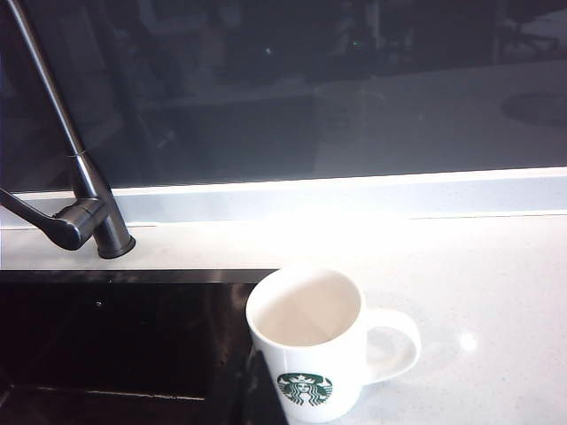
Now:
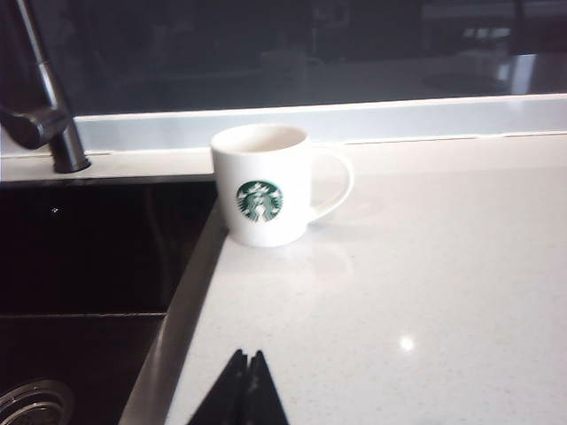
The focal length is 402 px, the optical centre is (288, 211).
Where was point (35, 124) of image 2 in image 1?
[73, 225]
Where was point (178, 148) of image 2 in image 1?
[224, 220]
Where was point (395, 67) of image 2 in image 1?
[473, 134]
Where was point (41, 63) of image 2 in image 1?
[77, 155]
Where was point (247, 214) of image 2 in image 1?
[290, 397]
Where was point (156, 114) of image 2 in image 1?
[200, 187]
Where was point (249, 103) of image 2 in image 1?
[299, 173]
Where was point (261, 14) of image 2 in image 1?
[311, 83]
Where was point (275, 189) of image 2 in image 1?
[322, 380]
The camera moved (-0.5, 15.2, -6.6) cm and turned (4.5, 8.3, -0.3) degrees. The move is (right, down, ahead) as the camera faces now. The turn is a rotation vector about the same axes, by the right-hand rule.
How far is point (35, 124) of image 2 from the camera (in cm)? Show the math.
In image 1: (73, 225)
Lens distortion: small
With the camera's turn undone = (73, 225) rotated by (-4.5, -8.3, 0.3) degrees = (-11, 258)
Parallax in y = 258 - 124 = 134 px
Pixels from centre = 258 - 211 = 47 px
Depth = (focal length * move down - pixels from centre * move ahead) / parallax = (402 * 15.2 - 47 * (-6.6)) / 134 = (6110.4 - (-310.2)) / 134 = 6420.6 / 134 = 47.9 cm
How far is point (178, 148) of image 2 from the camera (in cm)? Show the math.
In image 1: (224, 220)
Lens distortion: small
With the camera's turn undone = (224, 220) rotated by (-4.5, -8.3, 0.3) degrees = (162, 252)
Parallax in y = 252 - 148 = 104 px
Pixels from centre = 252 - 211 = 41 px
Depth = (focal length * move down - pixels from centre * move ahead) / parallax = (402 * 15.2 - 41 * (-6.6)) / 104 = (6110.4 - (-270.6)) / 104 = 6381 / 104 = 61.4 cm
